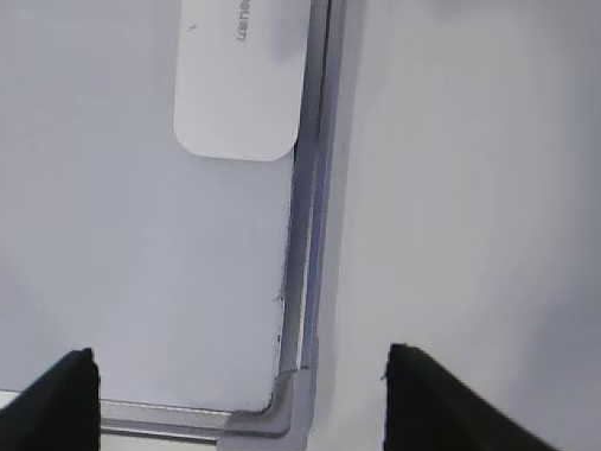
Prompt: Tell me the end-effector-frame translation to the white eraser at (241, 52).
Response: 0.004 meters right, then 0.049 meters up, then 0.196 meters forward

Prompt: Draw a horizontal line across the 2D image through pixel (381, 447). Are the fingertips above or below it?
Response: Above

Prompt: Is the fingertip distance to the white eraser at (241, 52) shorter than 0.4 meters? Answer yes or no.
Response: Yes

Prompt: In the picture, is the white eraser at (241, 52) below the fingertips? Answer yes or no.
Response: No

